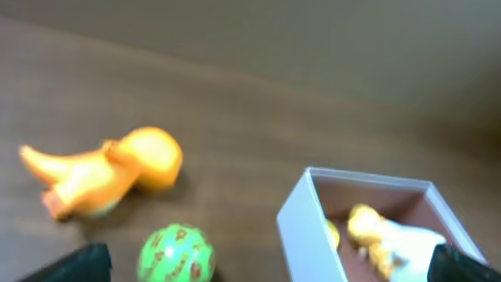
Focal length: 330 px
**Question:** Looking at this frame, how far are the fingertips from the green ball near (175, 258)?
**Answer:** 0.20 m

